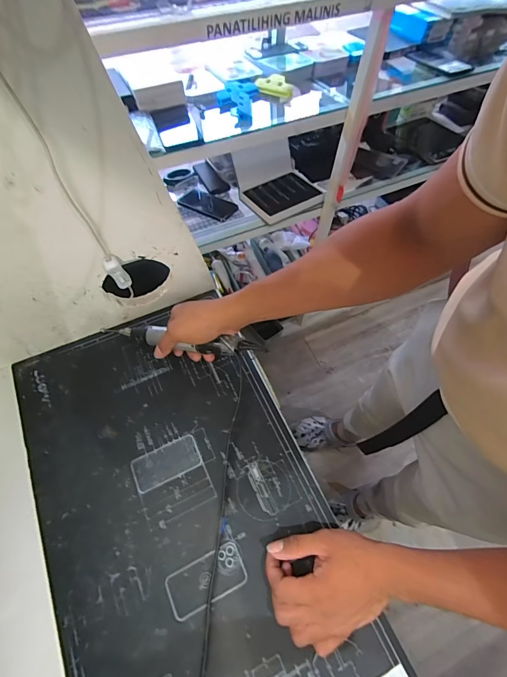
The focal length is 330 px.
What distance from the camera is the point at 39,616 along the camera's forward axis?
0.43 meters

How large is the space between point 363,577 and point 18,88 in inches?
21.48

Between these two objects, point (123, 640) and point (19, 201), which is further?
point (123, 640)

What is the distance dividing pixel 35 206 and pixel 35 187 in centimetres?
2.1

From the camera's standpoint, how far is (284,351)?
134.6 cm

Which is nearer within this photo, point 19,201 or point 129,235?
point 19,201

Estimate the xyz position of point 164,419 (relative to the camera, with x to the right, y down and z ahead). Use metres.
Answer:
(-0.128, 0.117, 0.482)

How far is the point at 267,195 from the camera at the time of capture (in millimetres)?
920

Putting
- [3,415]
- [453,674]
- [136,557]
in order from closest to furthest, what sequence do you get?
[136,557] < [3,415] < [453,674]

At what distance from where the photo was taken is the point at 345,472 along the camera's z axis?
119.2 centimetres

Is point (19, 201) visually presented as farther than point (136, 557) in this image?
No

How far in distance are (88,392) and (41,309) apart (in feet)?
0.44

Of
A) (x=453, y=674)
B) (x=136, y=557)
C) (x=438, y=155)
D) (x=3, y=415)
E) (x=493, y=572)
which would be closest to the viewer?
(x=493, y=572)

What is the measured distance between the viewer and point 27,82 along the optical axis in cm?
25.8

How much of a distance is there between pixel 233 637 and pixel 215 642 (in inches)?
0.80

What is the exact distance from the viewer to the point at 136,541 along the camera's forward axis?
1.352 ft

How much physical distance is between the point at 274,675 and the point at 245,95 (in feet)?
3.07

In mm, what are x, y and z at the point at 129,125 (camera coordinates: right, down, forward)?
(-115, -198, 311)

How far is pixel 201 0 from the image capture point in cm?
44.4

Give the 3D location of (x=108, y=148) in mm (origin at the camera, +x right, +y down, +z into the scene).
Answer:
(-139, -181, 320)

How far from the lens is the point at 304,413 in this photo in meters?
1.27

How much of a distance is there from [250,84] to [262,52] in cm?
12.7

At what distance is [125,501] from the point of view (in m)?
0.43
